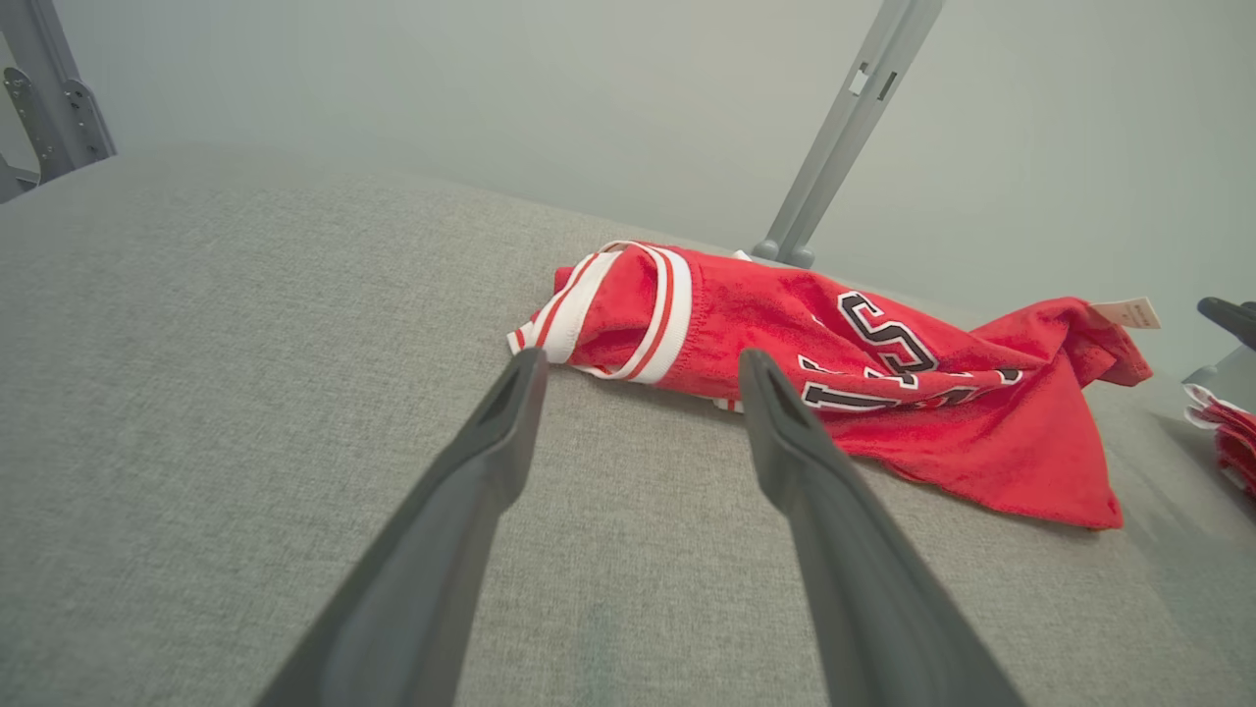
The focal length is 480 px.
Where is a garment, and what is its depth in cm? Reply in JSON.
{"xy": [882, 392], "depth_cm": 23.3}
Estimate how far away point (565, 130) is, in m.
0.539
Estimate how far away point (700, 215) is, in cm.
60.9
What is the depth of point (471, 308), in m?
0.257
